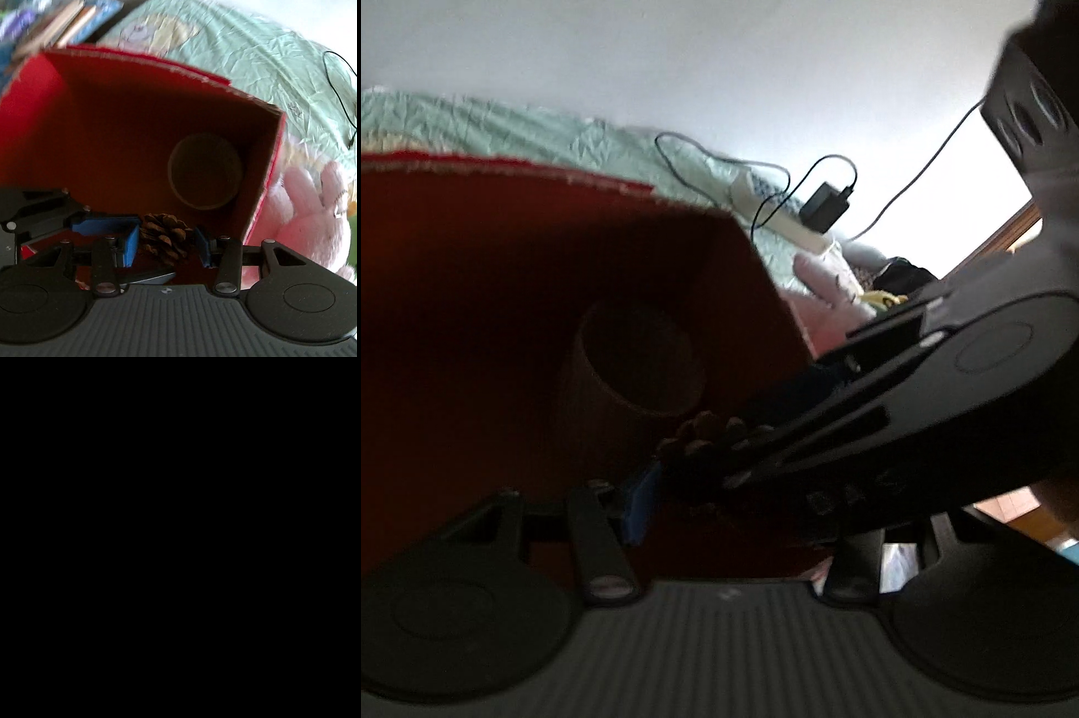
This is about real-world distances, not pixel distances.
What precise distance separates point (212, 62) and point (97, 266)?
0.34 m

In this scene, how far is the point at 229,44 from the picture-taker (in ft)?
1.04

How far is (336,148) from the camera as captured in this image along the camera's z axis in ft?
0.88

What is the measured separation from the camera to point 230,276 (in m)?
0.06

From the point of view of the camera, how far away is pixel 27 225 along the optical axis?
12.2 cm

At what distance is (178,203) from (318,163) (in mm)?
226

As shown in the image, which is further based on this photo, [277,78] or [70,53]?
[277,78]

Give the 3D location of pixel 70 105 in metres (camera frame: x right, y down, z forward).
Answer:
(-0.177, -0.121, 0.290)

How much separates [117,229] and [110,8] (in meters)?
0.55

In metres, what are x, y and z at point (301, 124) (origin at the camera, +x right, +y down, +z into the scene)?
(0.199, -0.087, 0.279)

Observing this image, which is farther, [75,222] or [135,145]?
[135,145]

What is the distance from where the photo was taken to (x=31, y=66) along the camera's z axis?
0.598 feet

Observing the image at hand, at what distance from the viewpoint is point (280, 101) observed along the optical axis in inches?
11.38

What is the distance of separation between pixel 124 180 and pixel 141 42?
0.27 m

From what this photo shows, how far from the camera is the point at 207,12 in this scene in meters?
0.34

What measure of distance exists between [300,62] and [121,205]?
42.1 cm

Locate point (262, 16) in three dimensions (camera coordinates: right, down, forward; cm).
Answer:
(19.6, -36.5, 32.3)

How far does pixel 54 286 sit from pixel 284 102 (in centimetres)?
35.9

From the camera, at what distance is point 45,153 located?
0.28 m

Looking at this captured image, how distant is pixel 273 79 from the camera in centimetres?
29.9

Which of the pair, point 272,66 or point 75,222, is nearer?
point 75,222

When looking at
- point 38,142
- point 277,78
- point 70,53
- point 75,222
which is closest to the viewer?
point 75,222

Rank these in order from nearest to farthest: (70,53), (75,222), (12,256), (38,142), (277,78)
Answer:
(12,256) < (75,222) < (70,53) < (38,142) < (277,78)
